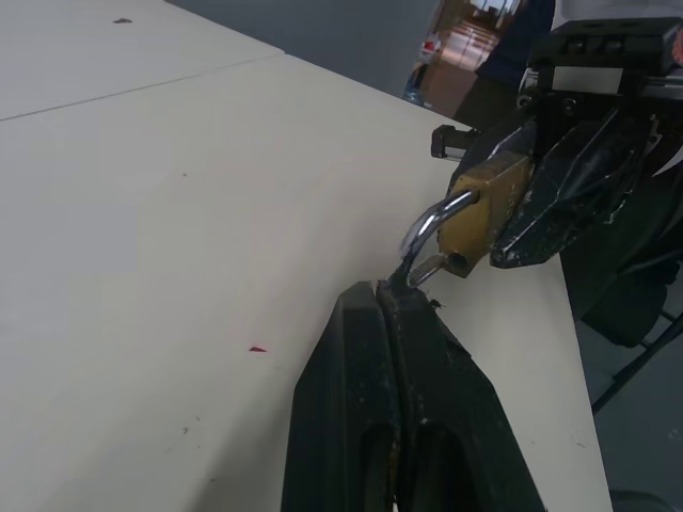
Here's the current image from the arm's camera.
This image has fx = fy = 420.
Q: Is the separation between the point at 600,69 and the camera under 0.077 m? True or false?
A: false
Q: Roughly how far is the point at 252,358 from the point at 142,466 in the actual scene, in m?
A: They're about 0.06 m apart.
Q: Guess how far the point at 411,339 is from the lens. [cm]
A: It's roughly 7 cm from the lens.
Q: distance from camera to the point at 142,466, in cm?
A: 13 cm from the camera.
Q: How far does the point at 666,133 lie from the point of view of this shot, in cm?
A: 14 cm from the camera.
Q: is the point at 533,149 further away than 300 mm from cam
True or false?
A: false
